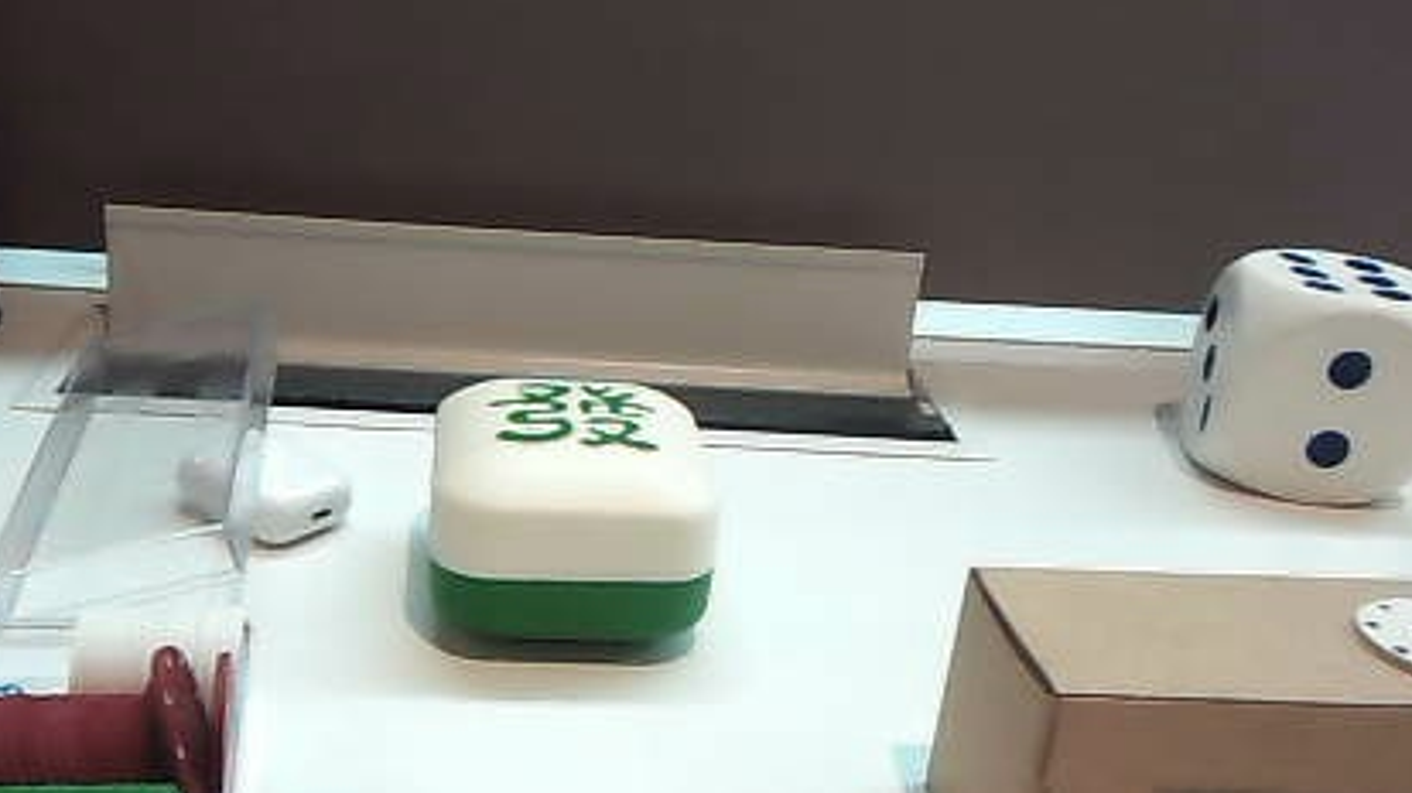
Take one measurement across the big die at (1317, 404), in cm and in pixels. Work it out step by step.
True size ≈ 10.0 cm
Edge pixels: (1297, 497), (1351, 253)
Apparent size = √((1351 − 1297)² + (497 − 253)²) = 250 px
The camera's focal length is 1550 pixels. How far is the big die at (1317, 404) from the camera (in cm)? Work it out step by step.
Depth = focal length × true size / apparent size = 1550 × 10.0 / 250 = 62.0 cm
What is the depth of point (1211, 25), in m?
0.686
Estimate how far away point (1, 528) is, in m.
0.522
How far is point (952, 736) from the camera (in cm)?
39.9
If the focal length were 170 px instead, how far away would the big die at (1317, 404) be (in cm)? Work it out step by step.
Depth = focal length × true size / apparent size = 170 × 10.0 / 250 = 6.8 cm
